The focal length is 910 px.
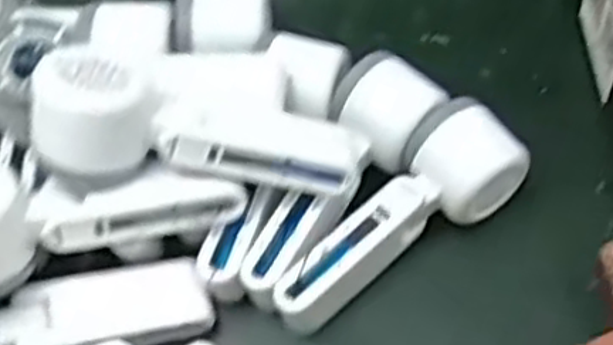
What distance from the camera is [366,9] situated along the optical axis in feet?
2.096

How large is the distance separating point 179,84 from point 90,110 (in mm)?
65

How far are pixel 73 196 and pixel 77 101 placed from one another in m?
0.057

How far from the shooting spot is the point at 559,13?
62.2 centimetres

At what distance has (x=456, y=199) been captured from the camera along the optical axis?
1.706ft

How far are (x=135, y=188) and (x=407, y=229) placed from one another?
154 millimetres

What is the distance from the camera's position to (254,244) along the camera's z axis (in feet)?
1.669

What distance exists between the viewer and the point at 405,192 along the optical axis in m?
0.512

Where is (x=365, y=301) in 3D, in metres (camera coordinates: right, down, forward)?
(0.034, 0.075, 0.525)

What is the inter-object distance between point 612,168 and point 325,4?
22.8cm

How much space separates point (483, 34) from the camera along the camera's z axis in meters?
0.620

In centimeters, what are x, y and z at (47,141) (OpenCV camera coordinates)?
(-12.8, -1.5, 47.1)

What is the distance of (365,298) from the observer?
1.725ft

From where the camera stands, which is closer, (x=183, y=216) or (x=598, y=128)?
(x=183, y=216)

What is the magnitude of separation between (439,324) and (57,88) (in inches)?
9.51

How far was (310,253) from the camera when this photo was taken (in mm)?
502

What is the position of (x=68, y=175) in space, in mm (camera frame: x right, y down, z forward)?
(-120, 2, 482)

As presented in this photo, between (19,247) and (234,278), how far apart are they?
0.367 ft

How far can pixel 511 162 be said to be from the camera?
0.513m
